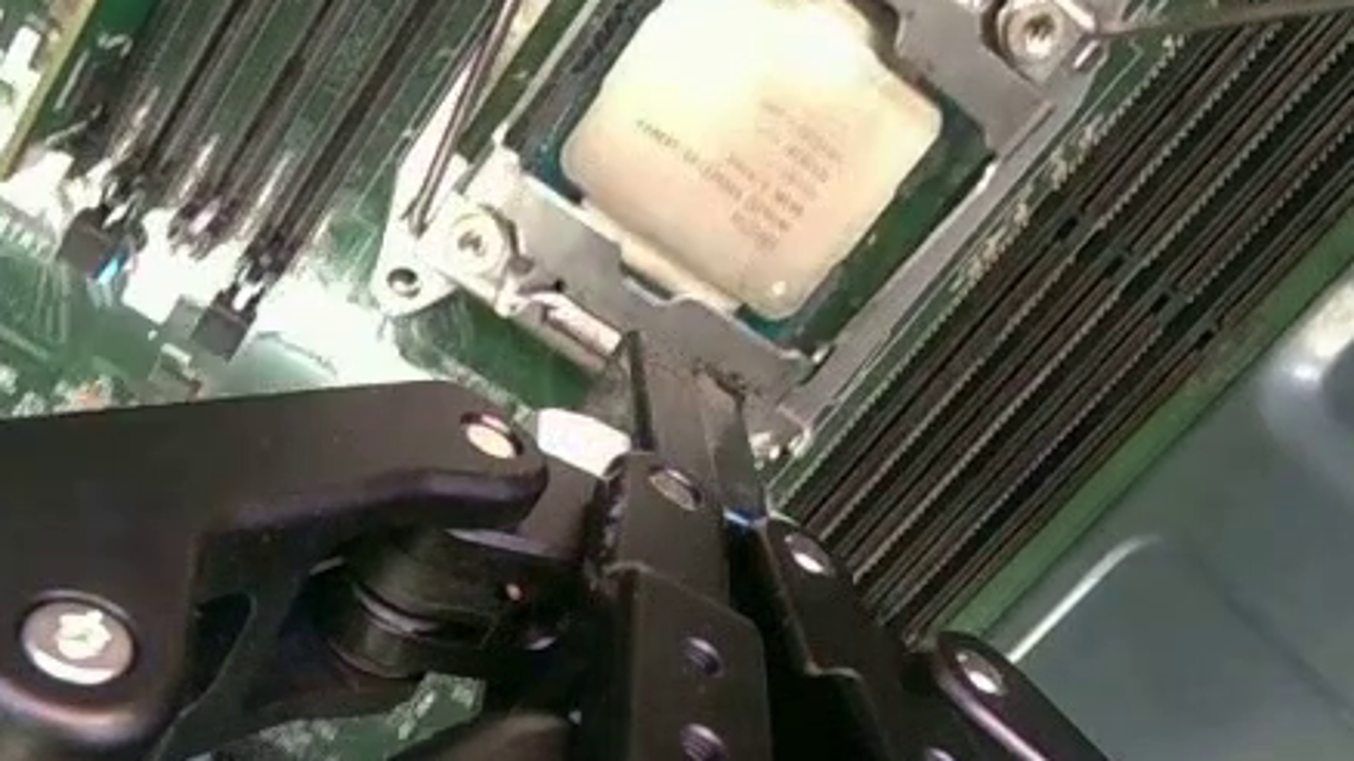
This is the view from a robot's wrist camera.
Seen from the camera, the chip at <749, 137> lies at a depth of 6.8 inches.
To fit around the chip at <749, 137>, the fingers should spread 1.7 inches.
